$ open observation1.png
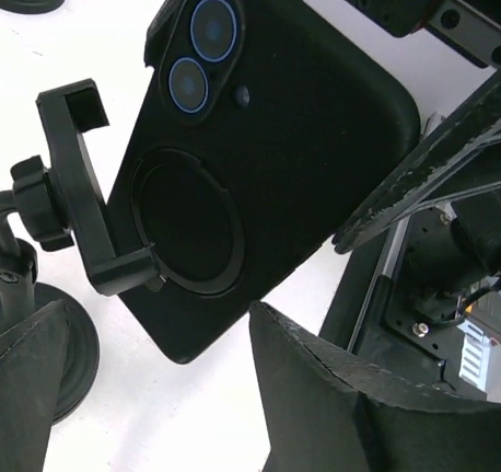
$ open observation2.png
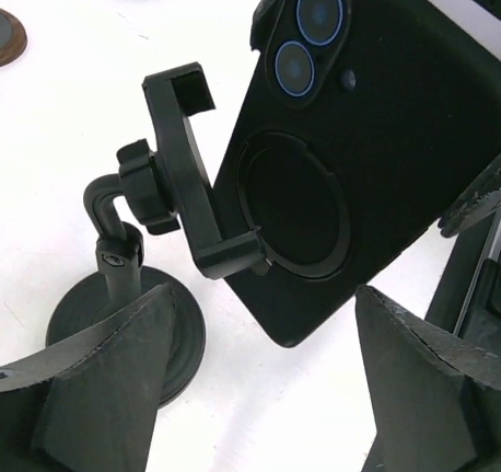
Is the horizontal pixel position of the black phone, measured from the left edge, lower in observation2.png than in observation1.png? no
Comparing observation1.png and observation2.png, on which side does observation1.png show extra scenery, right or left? right
